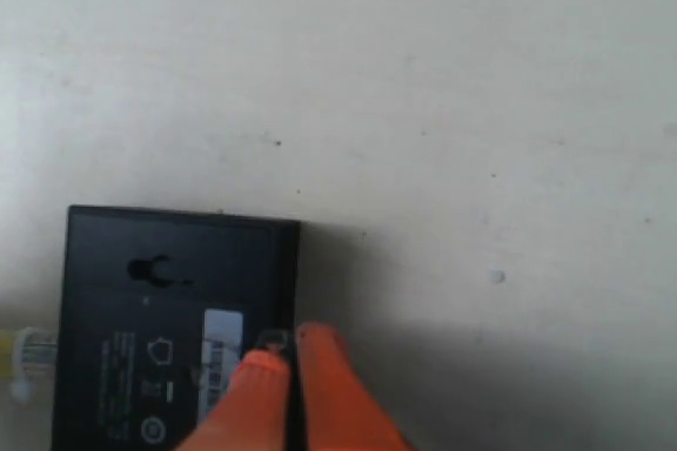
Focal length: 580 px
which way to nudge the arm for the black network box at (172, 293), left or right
left

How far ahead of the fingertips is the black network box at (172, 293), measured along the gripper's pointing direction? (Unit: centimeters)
1.2

